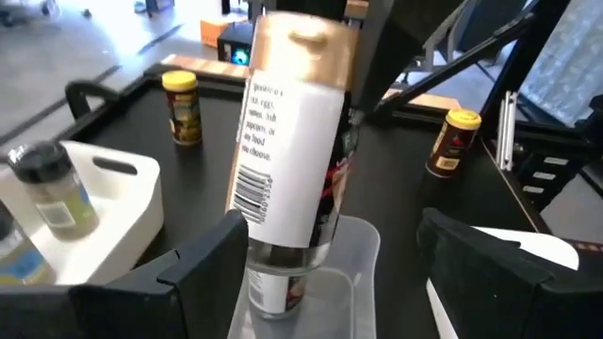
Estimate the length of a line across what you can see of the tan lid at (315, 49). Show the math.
Actual span ~ 4.2 cm
Endpoints: (255, 36), (352, 57)
Span in pixels = sqrt((352 - 255)**2 + (57 - 36)**2) = 99 px
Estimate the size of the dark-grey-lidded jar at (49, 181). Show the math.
Actual span ~ 11.1 cm
Endpoints: (31, 144), (77, 238)
Span in pixels = sqrt((77 - 31)**2 + (238 - 144)**2) = 105 px
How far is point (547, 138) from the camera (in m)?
0.647
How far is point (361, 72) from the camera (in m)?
0.119
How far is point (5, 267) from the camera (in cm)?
25.2
